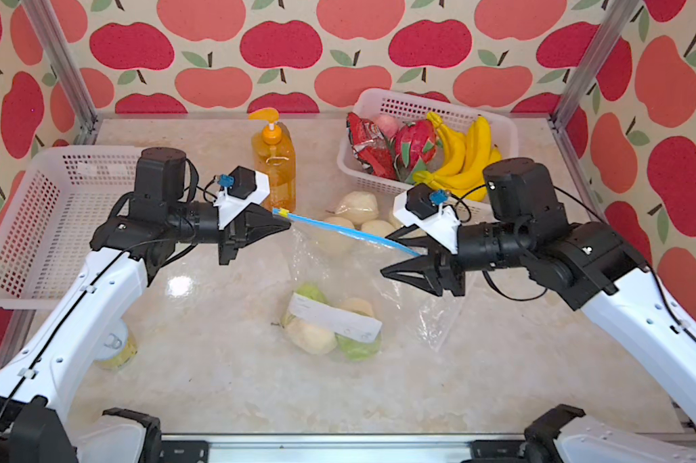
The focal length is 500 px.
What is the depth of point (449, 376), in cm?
84.6
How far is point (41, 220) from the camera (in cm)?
100.3
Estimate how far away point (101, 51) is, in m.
1.122
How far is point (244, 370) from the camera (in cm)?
85.0
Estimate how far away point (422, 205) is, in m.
0.566
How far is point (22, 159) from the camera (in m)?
0.986
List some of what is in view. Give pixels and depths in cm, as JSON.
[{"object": "red snack bag", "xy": [367, 143], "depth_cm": 101.6}, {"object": "pink toy dragon fruit", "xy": [418, 148], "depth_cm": 106.6}]
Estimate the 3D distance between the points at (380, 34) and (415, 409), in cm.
74.9
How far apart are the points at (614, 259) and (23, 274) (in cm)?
94.9
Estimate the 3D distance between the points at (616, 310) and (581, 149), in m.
0.833
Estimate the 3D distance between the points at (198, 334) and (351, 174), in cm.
41.9
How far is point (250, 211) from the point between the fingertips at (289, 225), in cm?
6.8
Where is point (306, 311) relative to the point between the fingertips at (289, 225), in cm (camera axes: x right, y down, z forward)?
2.5, 13.2, 2.1
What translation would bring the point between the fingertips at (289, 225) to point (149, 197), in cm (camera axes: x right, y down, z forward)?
-17.2, -4.7, -9.9
